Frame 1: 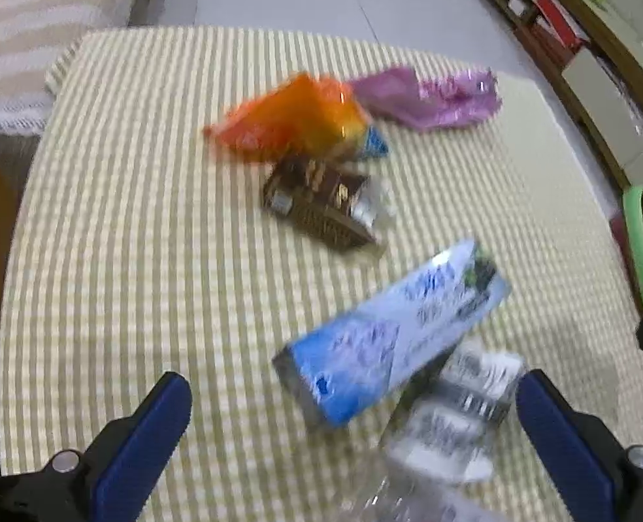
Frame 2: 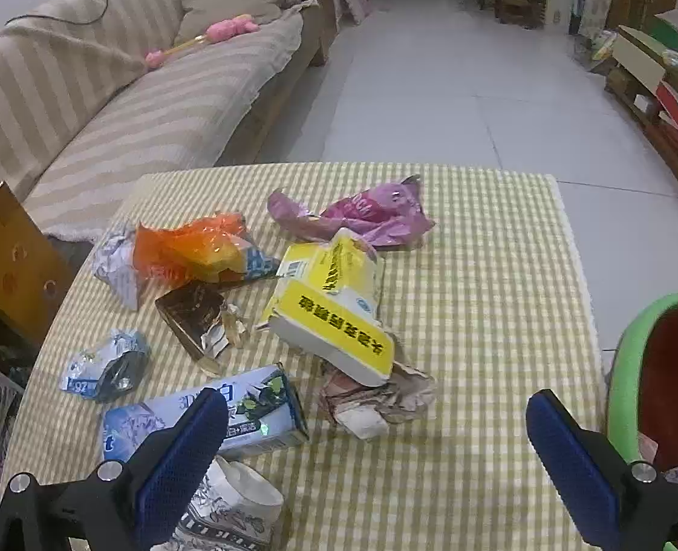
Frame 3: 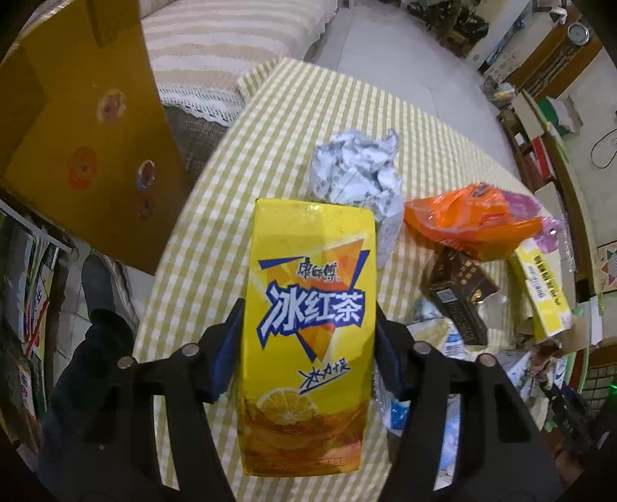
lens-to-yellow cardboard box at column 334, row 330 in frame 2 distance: 0.188 m
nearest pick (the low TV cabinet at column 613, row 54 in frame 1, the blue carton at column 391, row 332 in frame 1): the blue carton
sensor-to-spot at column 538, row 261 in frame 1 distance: 0.303 m
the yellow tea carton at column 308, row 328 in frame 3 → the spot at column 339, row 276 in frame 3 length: 0.024 m
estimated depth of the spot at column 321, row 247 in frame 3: 0.097 m
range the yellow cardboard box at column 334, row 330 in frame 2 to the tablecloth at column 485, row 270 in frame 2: 0.165 m
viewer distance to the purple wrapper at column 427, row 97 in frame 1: 0.303 m
